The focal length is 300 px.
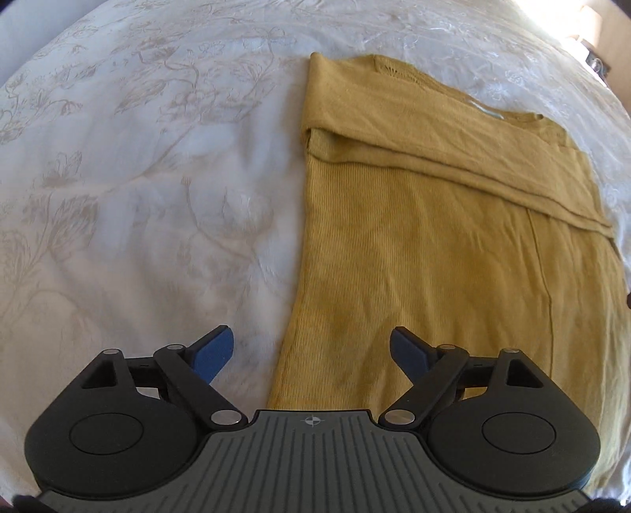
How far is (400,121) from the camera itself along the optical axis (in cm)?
23.8

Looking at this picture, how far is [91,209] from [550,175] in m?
0.445

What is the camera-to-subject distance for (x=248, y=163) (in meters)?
0.207

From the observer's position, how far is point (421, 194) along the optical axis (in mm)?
206

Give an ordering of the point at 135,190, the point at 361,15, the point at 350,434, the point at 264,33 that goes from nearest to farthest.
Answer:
the point at 350,434 < the point at 135,190 < the point at 264,33 < the point at 361,15

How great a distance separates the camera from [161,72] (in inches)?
9.69

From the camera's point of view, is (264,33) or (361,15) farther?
(361,15)

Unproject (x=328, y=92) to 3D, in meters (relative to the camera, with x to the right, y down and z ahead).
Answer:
(0.015, -0.162, 0.244)

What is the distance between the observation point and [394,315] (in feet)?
0.550

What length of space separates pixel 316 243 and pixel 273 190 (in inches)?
2.02

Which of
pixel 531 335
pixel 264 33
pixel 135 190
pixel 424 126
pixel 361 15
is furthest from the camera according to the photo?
pixel 361 15

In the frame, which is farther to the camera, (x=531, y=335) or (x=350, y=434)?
(x=531, y=335)

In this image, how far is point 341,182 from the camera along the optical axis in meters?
0.206

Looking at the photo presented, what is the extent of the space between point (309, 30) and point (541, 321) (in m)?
0.423

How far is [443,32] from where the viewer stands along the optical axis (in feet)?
1.230

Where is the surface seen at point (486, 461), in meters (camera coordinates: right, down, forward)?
(0.035, 0.040, 0.041)

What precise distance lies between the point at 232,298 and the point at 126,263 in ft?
0.263

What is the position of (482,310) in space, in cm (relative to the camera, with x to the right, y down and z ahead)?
(11.3, 3.1, 17.1)

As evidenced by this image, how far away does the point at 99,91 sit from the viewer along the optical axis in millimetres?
235

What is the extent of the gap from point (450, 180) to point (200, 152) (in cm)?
20.3

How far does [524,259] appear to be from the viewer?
191mm

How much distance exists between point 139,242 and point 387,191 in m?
0.179

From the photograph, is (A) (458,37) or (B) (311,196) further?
(A) (458,37)
